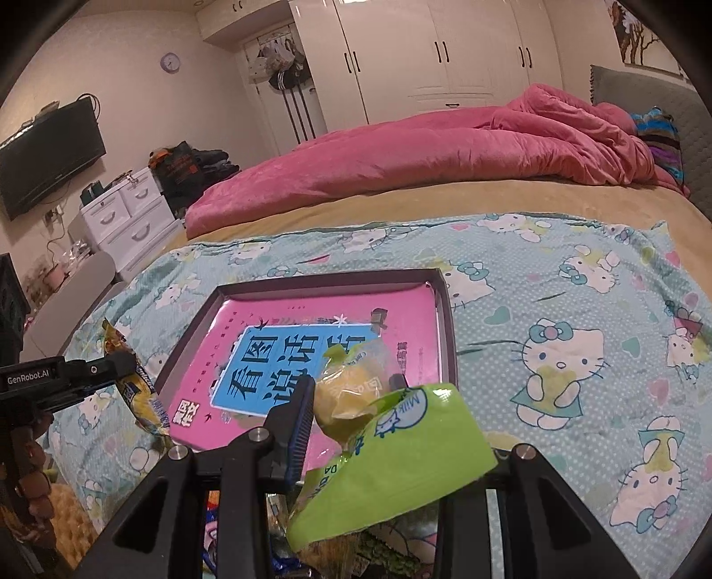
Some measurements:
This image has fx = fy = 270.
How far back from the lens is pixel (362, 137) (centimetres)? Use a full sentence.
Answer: Relative to the camera, pixel (362, 137) sits at a depth of 62.2 centimetres.
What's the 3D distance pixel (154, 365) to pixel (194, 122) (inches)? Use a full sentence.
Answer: Going straight from pixel (154, 365) to pixel (194, 122) covers 99.5 inches.
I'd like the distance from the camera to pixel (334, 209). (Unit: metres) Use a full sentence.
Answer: The z-distance from the camera to pixel (334, 209) is 0.529 metres.
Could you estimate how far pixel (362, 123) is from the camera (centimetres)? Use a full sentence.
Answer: From where the picture was taken, pixel (362, 123) is about 210.3 centimetres away.
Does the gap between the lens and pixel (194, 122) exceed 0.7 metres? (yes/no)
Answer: Yes
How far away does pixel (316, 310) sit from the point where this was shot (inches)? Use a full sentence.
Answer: From the lens, pixel (316, 310) is about 12.6 inches away.
